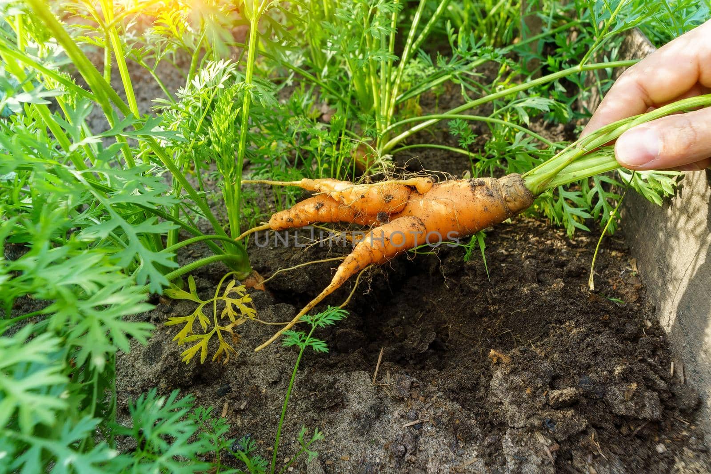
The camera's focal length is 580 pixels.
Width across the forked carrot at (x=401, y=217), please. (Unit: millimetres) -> 41 millimetres
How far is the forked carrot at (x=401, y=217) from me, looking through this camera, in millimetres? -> 339 millimetres
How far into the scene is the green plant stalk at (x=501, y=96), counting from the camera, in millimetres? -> 337 millimetres
